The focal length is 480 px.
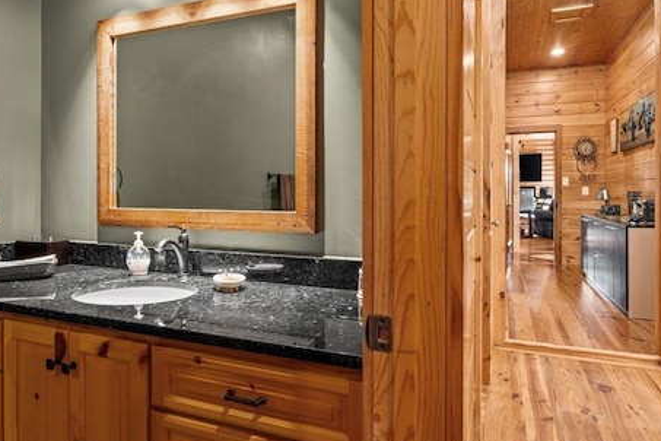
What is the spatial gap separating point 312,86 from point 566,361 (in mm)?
2630

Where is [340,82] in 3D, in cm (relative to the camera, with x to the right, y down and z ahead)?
(4, -52, 177)

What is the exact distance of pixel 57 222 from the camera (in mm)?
2374

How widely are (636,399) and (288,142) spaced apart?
95.1 inches

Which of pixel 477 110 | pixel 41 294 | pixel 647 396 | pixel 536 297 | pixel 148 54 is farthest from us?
pixel 536 297

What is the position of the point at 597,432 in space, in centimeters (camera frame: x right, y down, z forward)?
(128, 101, 236)

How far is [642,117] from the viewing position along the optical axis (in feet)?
15.5

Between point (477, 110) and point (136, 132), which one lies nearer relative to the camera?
point (477, 110)

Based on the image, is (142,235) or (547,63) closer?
(142,235)

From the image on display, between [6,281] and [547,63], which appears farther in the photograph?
[547,63]

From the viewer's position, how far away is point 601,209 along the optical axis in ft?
20.1

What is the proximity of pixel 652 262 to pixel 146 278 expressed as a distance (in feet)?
14.0

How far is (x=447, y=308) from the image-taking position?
2.53ft

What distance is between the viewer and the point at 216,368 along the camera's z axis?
1.25 metres

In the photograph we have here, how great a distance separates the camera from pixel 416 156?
0.76 meters

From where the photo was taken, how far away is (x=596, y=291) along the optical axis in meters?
5.46

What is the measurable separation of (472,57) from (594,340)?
342 cm

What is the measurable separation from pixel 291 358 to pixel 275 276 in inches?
28.6

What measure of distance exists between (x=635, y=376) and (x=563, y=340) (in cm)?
64

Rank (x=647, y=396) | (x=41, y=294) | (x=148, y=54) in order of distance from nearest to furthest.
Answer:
(x=41, y=294), (x=148, y=54), (x=647, y=396)

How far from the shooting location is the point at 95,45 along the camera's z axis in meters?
2.22

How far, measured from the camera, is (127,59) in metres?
2.16

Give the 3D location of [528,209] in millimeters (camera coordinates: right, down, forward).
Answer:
(4820, -283, 11594)
